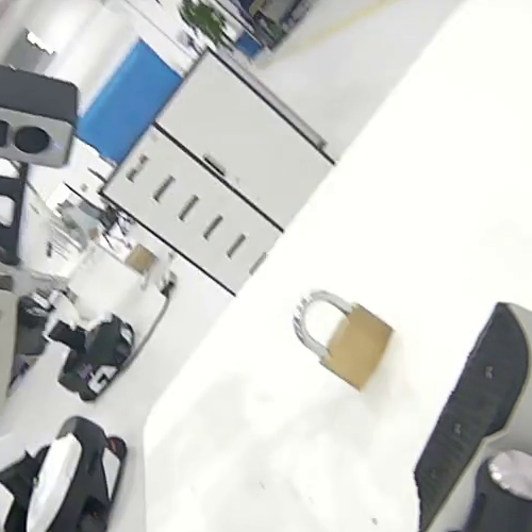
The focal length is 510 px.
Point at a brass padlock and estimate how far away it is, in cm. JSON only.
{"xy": [347, 338], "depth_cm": 30.8}
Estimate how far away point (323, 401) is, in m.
0.34
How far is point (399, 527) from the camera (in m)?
0.23
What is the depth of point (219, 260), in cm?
200.8
